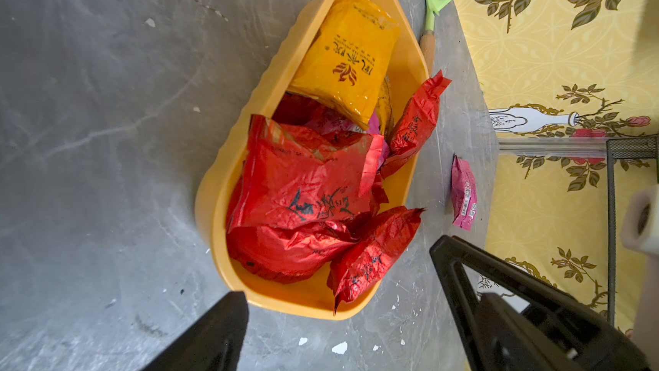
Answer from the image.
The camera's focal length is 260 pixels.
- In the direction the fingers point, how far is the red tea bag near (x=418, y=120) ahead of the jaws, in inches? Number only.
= 6.2
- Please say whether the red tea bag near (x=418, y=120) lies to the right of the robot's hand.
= yes
